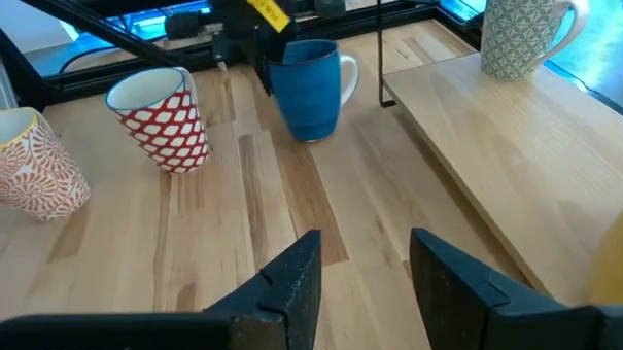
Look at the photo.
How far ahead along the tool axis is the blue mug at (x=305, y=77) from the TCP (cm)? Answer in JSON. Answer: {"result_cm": 28.4}
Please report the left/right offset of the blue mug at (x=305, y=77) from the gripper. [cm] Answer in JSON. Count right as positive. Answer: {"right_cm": -4.4}
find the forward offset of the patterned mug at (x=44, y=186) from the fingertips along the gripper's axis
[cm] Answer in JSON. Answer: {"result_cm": 23.3}
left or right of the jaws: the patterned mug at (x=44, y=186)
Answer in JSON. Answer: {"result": "left"}
